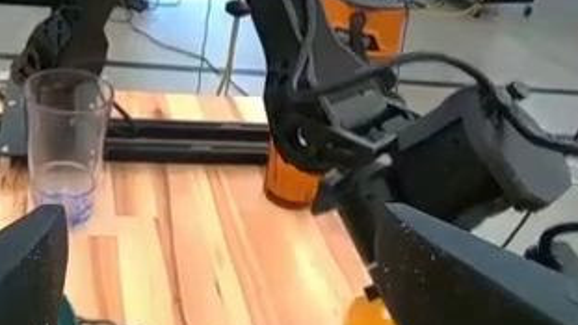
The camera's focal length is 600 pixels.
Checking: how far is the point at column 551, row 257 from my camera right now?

384 millimeters

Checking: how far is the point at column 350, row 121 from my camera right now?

403 millimeters

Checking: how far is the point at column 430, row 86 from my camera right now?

3303 millimeters

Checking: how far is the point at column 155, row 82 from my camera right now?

2653 millimeters

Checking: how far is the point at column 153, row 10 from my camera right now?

3404 millimeters

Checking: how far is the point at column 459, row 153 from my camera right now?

356 millimeters

